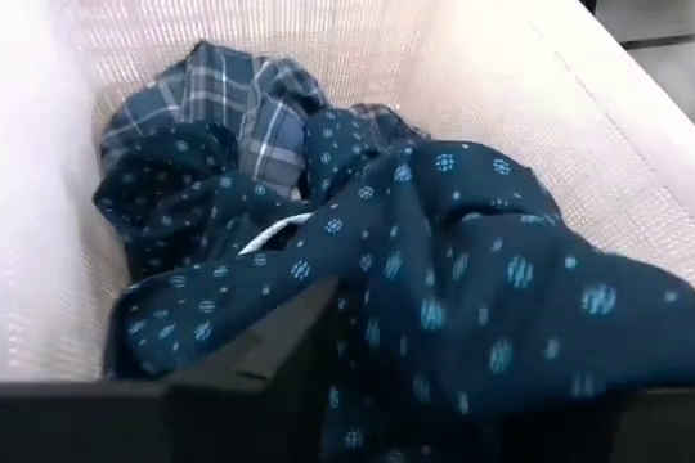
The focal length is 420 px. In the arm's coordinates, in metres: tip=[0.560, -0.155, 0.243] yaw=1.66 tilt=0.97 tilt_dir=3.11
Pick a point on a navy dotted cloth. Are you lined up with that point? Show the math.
Navy dotted cloth: at (393, 347)
Going straight down, the gripper lands at: (420, 302)
Gap right in the image ≈ -0.010 m
Gap up in the image ≈ -0.017 m
Image right, in the arm's axes = (cos(yaw), sin(yaw)) = (cos(1.66), sin(1.66)) = (-0.089, 0.996)
Image up, in the arm's axes = (-sin(yaw), cos(yaw)) = (-0.996, -0.089)
Move = gap right × image right + gap up × image up = -0.010 × (-0.089, 0.996) + (-0.017) × (-0.996, -0.089) = (0.018, -0.008) m
Goal = tip + move = (0.560, -0.155) + (0.018, -0.008) = (0.578, -0.163) m
Distance to move = √(0.018² + (-0.008)²) = 0.01970 m
Lined up (within 0.02 m)? 0.01970 < 0.02, so yes
